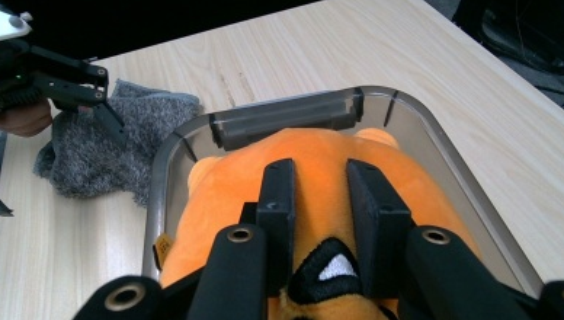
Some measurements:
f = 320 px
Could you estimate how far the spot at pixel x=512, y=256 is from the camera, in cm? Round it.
The spot at pixel x=512, y=256 appears at a camera distance of 13 centimeters.
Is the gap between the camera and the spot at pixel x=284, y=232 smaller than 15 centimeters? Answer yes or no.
yes
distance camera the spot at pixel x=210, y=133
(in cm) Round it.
The spot at pixel x=210, y=133 has a depth from the camera of 20 centimeters.
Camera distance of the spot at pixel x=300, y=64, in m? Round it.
The spot at pixel x=300, y=64 has a depth from the camera of 0.42 meters.
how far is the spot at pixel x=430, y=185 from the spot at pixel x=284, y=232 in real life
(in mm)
From the spot at pixel x=284, y=232 to the spot at pixel x=430, y=185 it is 64 millimeters.
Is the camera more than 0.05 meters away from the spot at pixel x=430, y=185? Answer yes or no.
yes
